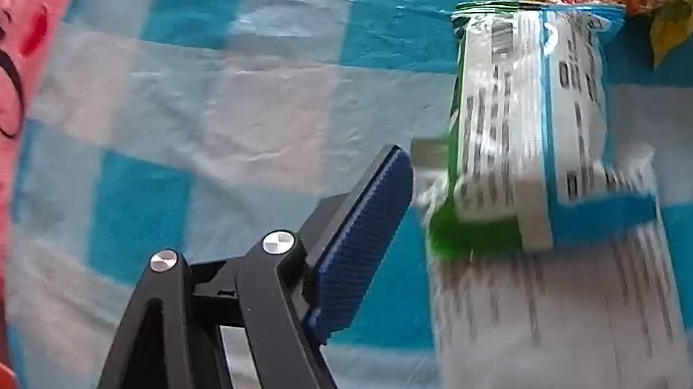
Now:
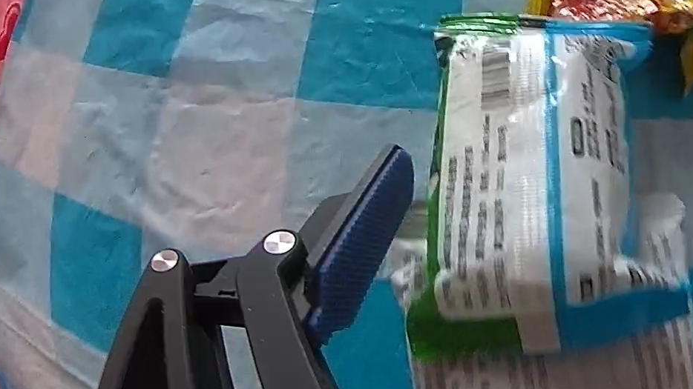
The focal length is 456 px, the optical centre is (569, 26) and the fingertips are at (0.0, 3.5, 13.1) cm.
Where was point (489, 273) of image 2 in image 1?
[497, 174]
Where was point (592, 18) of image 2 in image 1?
[576, 2]
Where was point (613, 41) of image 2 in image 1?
[592, 16]
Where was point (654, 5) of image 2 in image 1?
out of view
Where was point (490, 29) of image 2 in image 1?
[497, 11]
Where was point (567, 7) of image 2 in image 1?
out of view
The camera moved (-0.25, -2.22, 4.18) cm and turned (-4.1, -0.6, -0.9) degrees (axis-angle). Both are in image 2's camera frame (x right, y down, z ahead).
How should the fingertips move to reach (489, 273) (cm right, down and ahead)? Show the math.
Match in image 1: (497, 174)
Lens distortion: too large to triangulate
Depth ≈ 9.3 cm
Right of the camera ≈ -1.8 cm
Down from the camera ≈ 5.7 cm
From the fingertips = (right, down, depth) - fingertips = (-1.8, 5.7, 9.3) - (0.0, 3.5, 13.1) = (-1.8, 2.2, -3.8) cm
Between the fingers? maybe
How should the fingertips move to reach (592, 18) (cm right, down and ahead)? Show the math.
Match in image 1: (576, 2)
Lens distortion: small
Corrected for the turn = (576, 2) rotated by (4.1, 0.6, 0.9) degrees = (581, -31)
Parallax in y = -31 - 18 = -49 px
Pixels from centre = -31 - 26 = -57 px
Depth = (focal length × move down - pixels from centre × move ahead) / parallax = (456 × (-2.22) - (-57) × 4.18) / (-49) = (-1012.32 - (-238.26)) / (-49) = -774.06 / (-49) = 15.8 cm
Right of the camera = (x - centre x) × depth / focal length = (592 - 569) × 15.8 / 456 = 0.8 cm
Down from the camera = (y - centre y) × depth / focal length = (18 - 26) × 15.8 / 456 = -0.3 cm
From the fingertips = (right, down, depth) - fingertips = (0.8, -0.3, 15.8) - (0.0, 3.5, 13.1) = (0.8, -3.8, 2.7) cm
Between the fingers? no
